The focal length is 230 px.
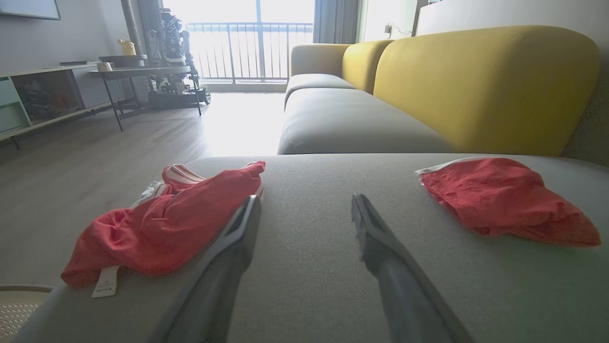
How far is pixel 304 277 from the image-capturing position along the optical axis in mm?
249

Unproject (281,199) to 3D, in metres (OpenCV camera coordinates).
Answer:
(-0.036, 0.029, 0.365)

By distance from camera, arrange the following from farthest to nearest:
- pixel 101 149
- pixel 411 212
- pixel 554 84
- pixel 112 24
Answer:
pixel 112 24 → pixel 101 149 → pixel 554 84 → pixel 411 212

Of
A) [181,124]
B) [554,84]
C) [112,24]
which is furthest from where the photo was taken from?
[112,24]

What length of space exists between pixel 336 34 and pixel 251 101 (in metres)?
1.69

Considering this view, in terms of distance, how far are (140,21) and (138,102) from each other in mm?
1457

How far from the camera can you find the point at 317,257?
0.27m

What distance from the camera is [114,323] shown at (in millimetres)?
212

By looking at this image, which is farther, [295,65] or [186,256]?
[295,65]

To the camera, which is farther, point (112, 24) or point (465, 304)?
point (112, 24)

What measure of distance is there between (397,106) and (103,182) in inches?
64.71

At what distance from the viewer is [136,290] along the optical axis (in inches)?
9.36

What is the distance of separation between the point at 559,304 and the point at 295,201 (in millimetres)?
323

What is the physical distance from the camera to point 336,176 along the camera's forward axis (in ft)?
1.41

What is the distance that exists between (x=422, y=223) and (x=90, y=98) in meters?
2.77

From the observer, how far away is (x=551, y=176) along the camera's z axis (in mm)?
446

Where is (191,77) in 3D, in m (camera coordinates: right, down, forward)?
(-1.340, -1.240, 2.737)

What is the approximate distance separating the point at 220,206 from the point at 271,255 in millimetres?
86

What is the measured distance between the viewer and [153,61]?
2611mm

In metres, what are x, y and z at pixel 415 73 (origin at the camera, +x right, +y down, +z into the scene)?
(0.521, -0.507, 1.079)

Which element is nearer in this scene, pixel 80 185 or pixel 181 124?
pixel 80 185

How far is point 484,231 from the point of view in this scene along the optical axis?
27.7 centimetres

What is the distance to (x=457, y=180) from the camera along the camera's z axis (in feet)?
1.08
